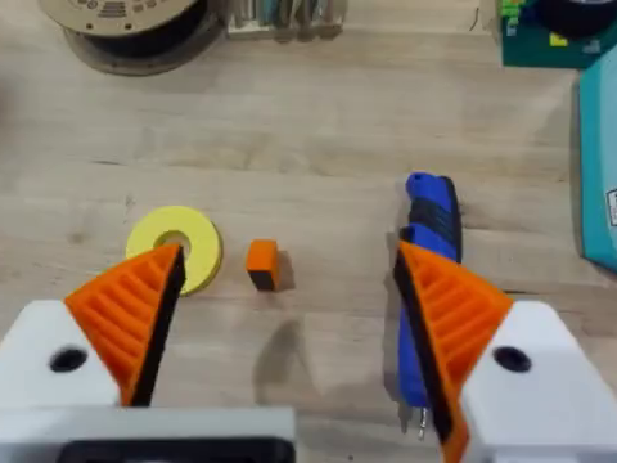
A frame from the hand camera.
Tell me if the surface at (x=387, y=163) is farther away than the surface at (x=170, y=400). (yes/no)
yes
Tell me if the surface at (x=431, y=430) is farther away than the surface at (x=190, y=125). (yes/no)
no
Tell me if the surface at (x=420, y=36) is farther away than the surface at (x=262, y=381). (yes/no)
yes
